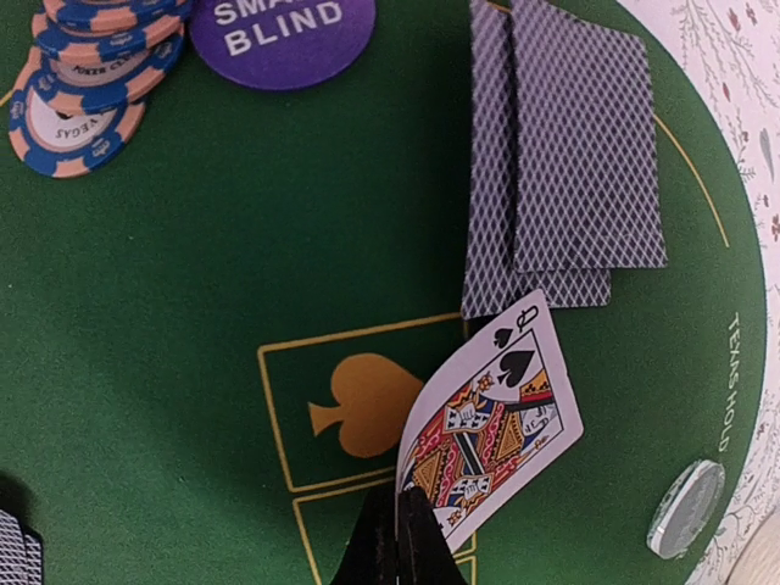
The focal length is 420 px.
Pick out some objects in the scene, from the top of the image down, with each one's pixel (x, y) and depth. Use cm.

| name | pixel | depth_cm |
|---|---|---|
| blue and orange poker chip | [98, 54] | 6.0 |
| blue and orange poker chip | [67, 89] | 6.4 |
| face-down playing card | [588, 180] | 10.8 |
| face-down playing card | [491, 282] | 10.4 |
| face-down playing card | [500, 410] | 10.5 |

